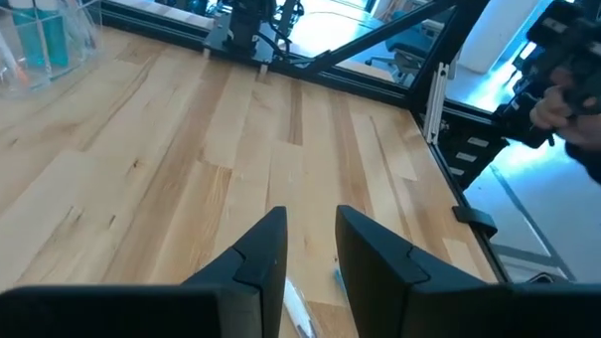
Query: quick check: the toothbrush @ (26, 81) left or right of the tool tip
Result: left
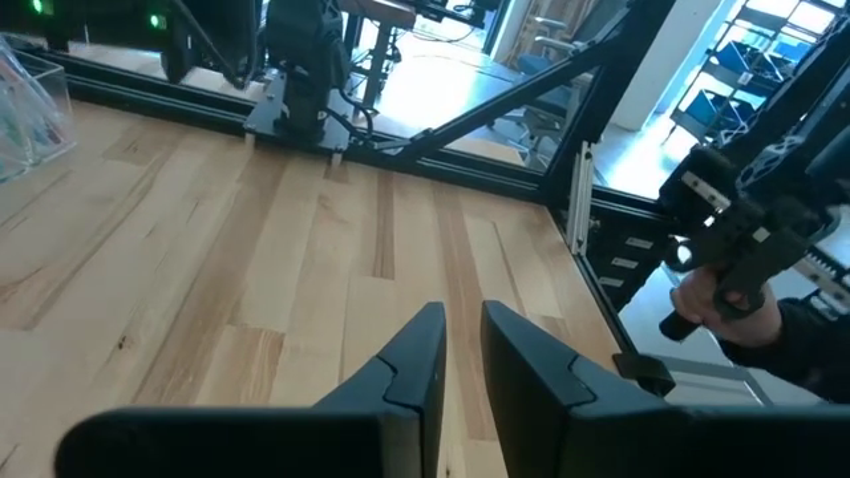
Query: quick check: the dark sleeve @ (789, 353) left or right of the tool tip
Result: right
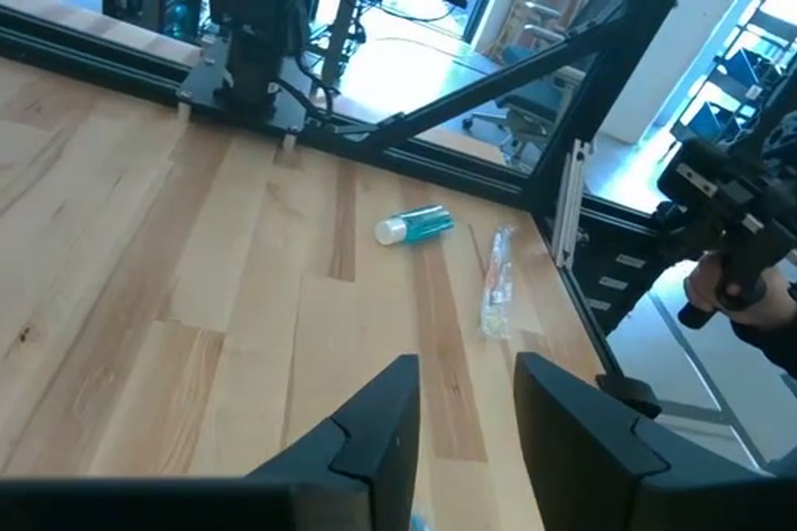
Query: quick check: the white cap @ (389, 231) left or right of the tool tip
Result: left
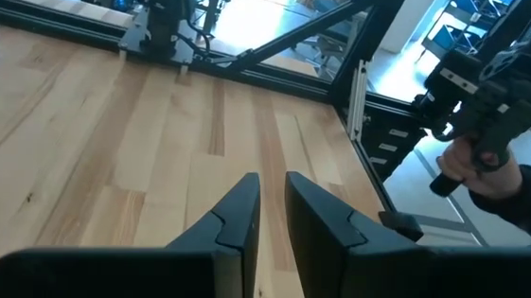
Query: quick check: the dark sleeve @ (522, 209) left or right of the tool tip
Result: right
